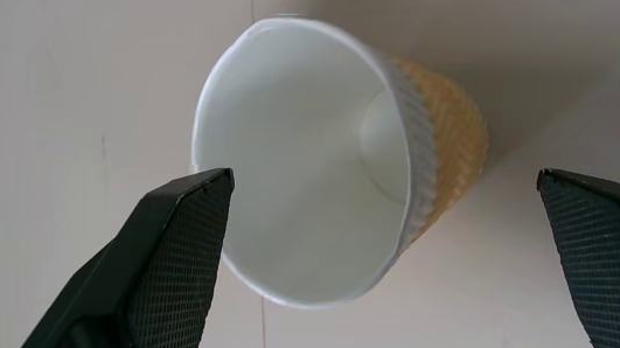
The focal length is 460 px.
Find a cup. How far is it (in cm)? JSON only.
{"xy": [336, 174], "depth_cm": 19.1}
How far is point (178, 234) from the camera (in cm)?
7.2
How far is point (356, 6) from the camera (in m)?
0.21
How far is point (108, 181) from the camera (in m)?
0.37
